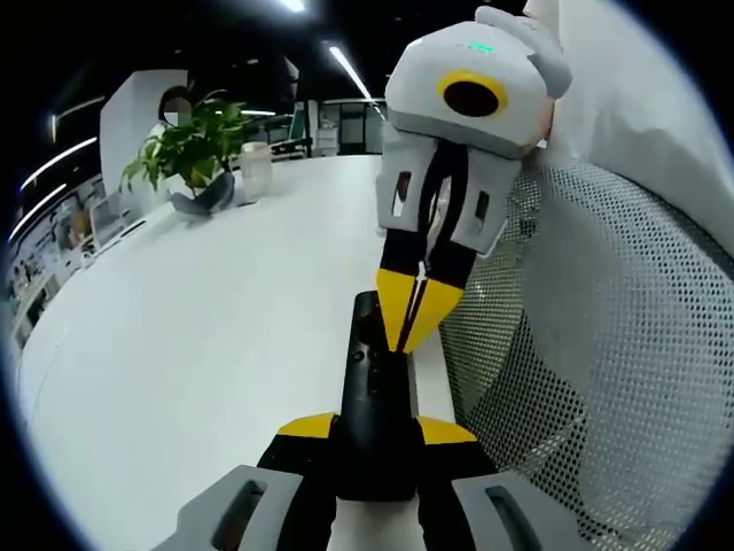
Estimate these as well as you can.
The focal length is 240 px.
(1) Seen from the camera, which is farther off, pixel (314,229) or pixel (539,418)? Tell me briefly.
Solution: Farther: pixel (314,229)
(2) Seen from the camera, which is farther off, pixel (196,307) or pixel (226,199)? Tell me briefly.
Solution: Farther: pixel (226,199)
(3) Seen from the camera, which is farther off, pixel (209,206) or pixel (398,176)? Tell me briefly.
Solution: Farther: pixel (209,206)
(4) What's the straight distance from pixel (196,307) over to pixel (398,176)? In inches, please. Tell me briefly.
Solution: 9.0 inches
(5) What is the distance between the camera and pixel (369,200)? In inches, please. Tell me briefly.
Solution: The depth is 18.2 inches.
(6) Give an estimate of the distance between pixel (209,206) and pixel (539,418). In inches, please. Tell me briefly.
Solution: 27.5 inches
